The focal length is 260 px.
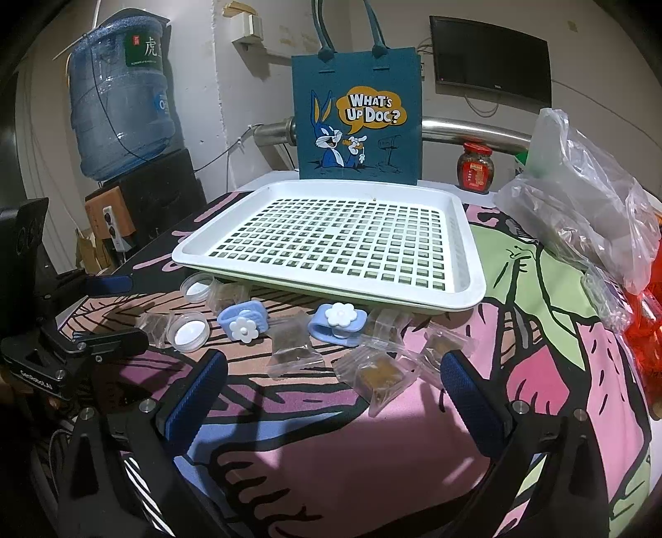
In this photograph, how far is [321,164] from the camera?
519mm

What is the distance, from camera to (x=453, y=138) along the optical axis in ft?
1.540

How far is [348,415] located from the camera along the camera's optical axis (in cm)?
14.1

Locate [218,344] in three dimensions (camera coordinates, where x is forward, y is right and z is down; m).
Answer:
(0.192, -0.095, 0.056)

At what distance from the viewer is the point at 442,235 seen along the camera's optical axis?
0.288 meters

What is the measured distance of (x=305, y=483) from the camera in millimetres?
105

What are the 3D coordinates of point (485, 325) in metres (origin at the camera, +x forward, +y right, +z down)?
(0.186, 0.130, 0.041)

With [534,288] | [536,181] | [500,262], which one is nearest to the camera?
[534,288]

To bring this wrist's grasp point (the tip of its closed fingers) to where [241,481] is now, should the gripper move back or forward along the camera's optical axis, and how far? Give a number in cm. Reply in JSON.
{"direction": "back", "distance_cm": 2.5}

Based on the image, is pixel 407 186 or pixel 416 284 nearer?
pixel 416 284

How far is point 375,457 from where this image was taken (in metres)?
0.116

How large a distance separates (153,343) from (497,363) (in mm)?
295

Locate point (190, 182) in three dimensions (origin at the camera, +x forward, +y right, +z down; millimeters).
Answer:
(549, -365, -244)

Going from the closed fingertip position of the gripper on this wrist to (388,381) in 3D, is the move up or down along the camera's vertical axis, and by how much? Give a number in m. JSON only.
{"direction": "down", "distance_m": 0.026}

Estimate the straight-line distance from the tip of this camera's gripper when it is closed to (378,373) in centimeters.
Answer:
3.8

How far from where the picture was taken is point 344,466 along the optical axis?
114 millimetres

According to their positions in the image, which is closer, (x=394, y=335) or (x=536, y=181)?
(x=394, y=335)

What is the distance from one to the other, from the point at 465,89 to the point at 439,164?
567 millimetres

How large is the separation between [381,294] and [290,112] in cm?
82.9

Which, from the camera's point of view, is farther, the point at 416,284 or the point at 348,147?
the point at 348,147

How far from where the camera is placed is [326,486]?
0.104 metres

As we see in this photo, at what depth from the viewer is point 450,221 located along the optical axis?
306mm

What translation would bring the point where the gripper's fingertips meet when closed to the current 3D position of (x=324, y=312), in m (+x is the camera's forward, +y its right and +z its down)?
(0.057, -0.007, -0.011)

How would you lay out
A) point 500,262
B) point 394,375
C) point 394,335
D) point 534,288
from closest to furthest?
point 394,375
point 394,335
point 534,288
point 500,262

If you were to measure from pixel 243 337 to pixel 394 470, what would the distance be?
0.462 ft

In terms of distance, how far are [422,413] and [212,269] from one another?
0.698 ft

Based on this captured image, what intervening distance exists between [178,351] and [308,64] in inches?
21.67
